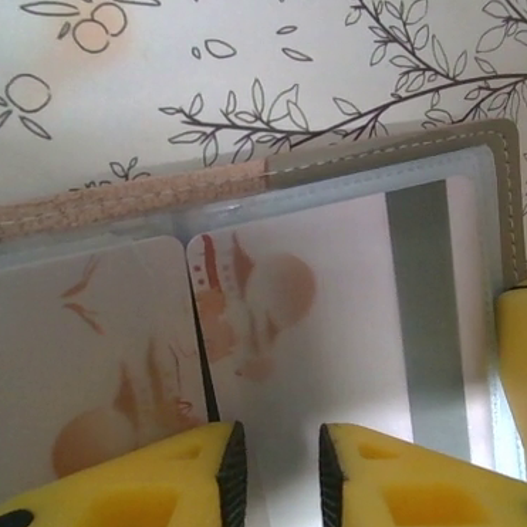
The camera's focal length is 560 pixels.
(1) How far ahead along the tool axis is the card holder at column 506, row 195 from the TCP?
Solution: 41 mm
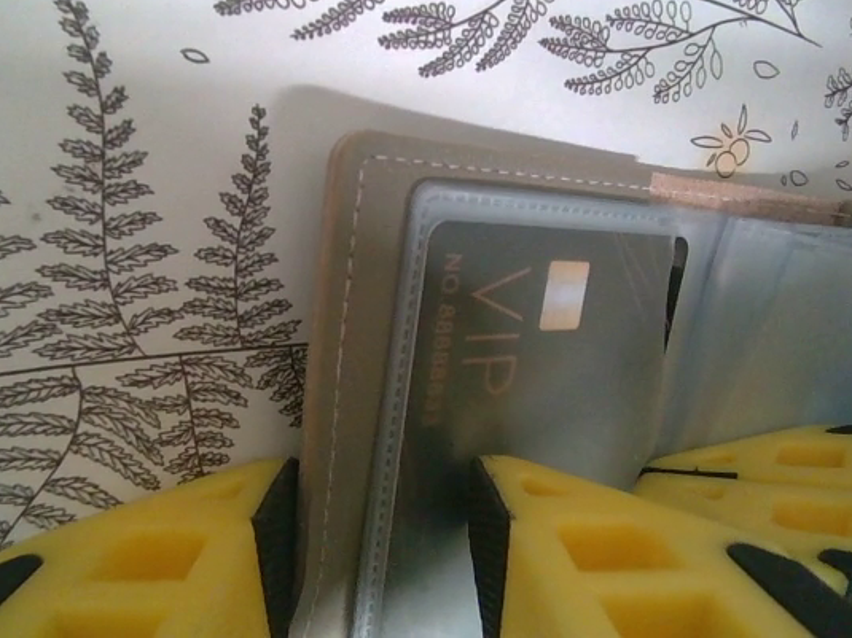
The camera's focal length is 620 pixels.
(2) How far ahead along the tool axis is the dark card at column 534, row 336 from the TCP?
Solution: 9 mm
